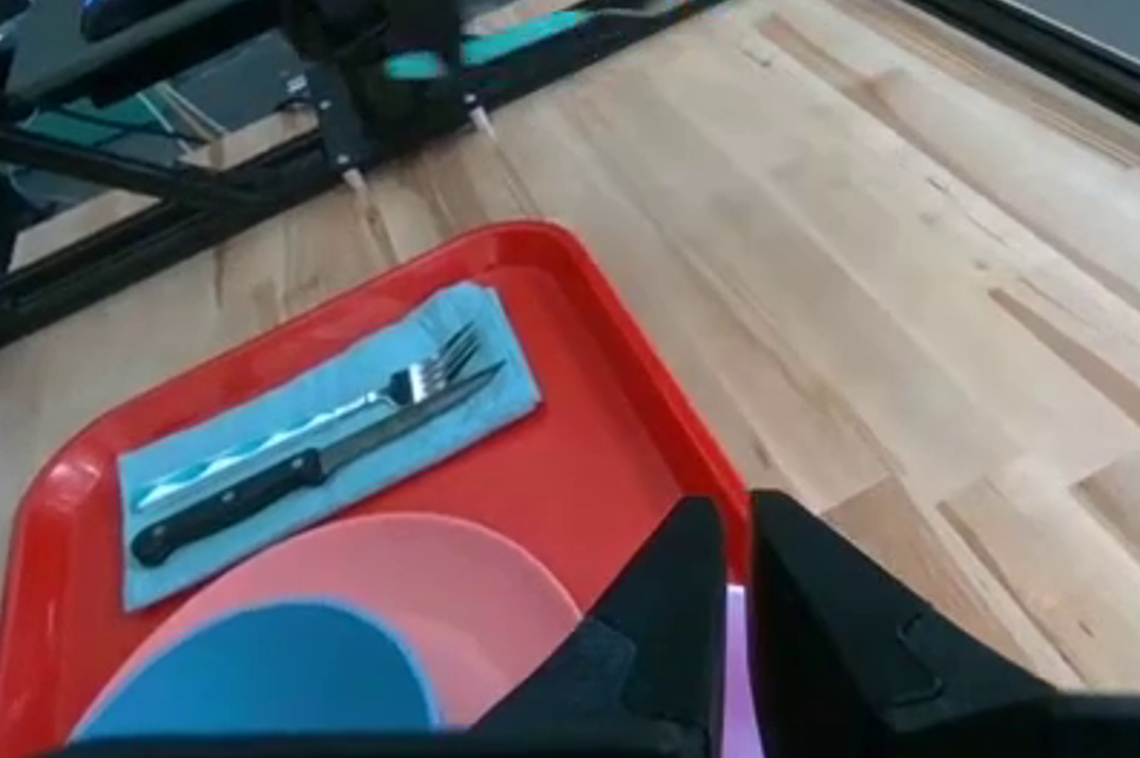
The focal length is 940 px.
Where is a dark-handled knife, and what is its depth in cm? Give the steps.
Pixel: (305, 469)
Edge pixels: (133, 555), (493, 375)
Size in pixels = √((493 - 133)² + (555 - 375)²) = 402 px
Real size ≈ 20.8 cm
Depth = focal length × real size / size in pixels = 940 × 20.8 / 402 = 48.6 cm
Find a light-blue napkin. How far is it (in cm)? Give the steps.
Pixel: (386, 351)
Edge pixels: (122, 539), (516, 338)
Size in pixels = √((516 - 122)² + (539 - 338)²) = 442 px
Real size ≈ 23.7 cm
Depth = focal length × real size / size in pixels = 940 × 23.7 / 442 = 50.4 cm
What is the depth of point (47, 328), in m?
0.701
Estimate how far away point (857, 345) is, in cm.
46.0
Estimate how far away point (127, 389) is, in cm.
61.4
